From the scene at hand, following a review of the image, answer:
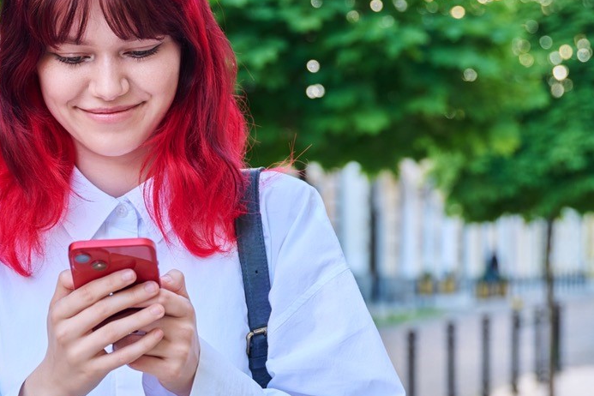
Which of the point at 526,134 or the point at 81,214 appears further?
the point at 526,134

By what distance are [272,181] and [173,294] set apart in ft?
1.34

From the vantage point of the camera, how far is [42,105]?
197 cm

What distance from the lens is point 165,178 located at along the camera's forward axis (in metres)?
1.92

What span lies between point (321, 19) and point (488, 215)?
24.9ft

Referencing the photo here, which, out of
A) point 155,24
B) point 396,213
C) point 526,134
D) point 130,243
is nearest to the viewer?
point 130,243

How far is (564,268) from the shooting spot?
213 ft

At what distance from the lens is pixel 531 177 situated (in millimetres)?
13865

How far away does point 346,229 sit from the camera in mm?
36766

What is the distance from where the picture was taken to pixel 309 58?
782 cm

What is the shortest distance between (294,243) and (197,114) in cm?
23

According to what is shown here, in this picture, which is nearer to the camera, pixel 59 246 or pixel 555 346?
pixel 59 246

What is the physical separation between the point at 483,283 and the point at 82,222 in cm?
4386

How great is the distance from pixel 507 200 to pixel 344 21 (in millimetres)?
7155

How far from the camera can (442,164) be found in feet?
48.5

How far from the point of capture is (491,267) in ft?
146

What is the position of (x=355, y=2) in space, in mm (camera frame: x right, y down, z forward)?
(329, -1111, 7803)

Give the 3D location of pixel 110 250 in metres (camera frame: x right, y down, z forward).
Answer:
(-0.21, 0.06, 1.55)

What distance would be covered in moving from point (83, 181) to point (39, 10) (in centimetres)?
26

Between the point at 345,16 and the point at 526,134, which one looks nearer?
the point at 345,16

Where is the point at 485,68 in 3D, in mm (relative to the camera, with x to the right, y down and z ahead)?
(1075, -742, 7900)

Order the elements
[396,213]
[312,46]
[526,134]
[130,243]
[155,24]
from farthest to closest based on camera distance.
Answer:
[396,213] > [526,134] > [312,46] > [155,24] > [130,243]

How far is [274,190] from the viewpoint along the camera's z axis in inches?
77.4
